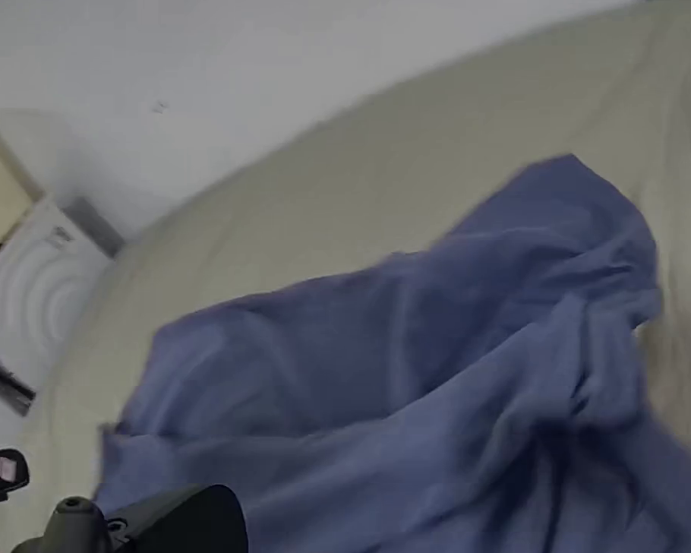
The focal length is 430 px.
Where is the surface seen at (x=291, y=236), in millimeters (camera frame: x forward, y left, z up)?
(561, 70, 51)

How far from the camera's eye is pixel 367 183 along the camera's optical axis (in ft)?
1.77

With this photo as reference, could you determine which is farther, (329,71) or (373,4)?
(329,71)

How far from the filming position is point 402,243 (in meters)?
0.39

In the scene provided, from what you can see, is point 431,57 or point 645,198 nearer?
point 645,198

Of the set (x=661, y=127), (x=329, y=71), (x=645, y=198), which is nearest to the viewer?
(x=645, y=198)

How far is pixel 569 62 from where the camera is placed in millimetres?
470

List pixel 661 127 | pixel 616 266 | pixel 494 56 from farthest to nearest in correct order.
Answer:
1. pixel 494 56
2. pixel 661 127
3. pixel 616 266

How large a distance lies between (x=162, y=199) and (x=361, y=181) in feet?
3.52

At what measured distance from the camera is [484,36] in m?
0.78

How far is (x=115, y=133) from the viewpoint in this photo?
4.104 feet

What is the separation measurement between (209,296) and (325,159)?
0.963ft

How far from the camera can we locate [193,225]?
0.96 m

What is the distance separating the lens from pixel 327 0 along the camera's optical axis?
819 mm

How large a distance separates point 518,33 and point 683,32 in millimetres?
434

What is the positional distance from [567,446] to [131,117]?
1.39 m

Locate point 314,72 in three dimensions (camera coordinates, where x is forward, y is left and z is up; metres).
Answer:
(0.949, 0.094, 0.469)

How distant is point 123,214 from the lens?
1523 mm

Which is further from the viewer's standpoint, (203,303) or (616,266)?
(203,303)

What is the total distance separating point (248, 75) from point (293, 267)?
0.72 metres

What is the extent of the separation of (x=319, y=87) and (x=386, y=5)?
10.02 inches

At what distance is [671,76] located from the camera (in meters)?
0.32

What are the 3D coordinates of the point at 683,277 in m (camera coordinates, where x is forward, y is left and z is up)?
(0.196, -0.194, 0.001)
